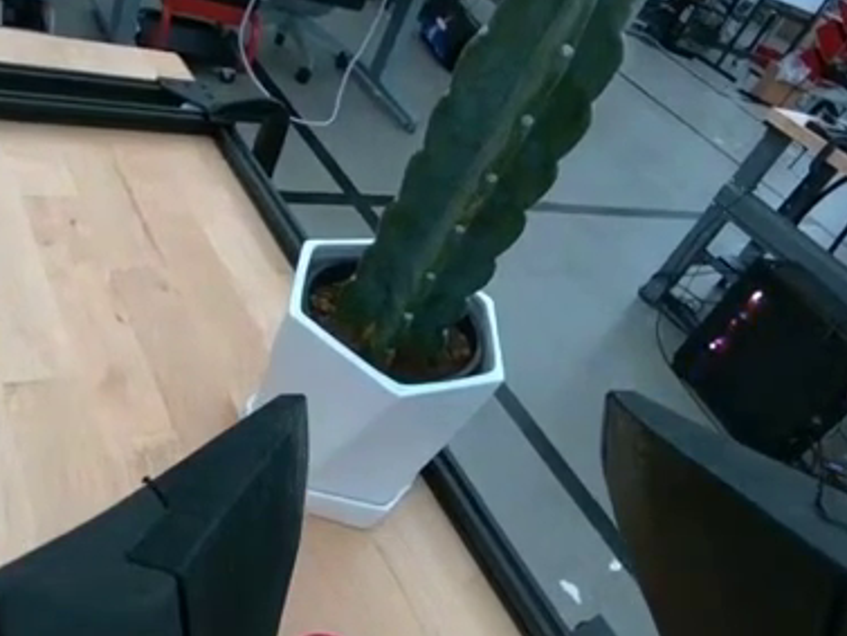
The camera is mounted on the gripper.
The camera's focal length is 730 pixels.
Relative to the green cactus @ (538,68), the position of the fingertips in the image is lower.
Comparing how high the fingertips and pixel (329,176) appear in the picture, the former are lower.
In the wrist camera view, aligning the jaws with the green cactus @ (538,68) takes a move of 5.8 centimetres to the right and 3.8 centimetres up.
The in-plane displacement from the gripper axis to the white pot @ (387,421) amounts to 0.8 centimetres to the left and 14.5 centimetres down.
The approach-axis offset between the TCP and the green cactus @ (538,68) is 24.4 centimetres.
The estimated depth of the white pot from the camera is 39.5 centimetres.
